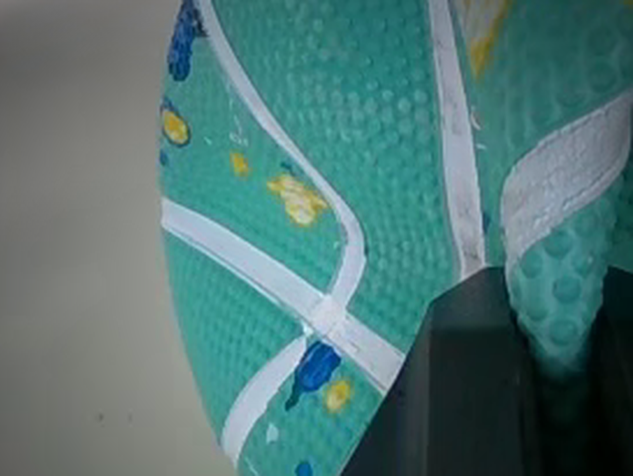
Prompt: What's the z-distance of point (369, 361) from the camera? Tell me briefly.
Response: Maybe 118 millimeters.

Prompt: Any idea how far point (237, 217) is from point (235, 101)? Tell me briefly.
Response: Around 17 millimeters.

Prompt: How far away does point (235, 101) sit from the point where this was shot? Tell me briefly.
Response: Its depth is about 125 millimeters.

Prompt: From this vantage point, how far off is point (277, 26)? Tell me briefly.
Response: Point (277, 26) sits about 114 millimeters away.

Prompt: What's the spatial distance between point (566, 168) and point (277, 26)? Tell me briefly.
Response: The distance is about 52 millimeters.

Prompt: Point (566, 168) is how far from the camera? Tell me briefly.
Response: Depth: 73 millimeters.

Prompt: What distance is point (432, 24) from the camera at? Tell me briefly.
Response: It's about 95 millimeters away.

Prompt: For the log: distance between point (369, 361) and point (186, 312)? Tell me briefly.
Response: approx 39 millimeters

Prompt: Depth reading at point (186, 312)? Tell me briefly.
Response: Approximately 147 millimeters.

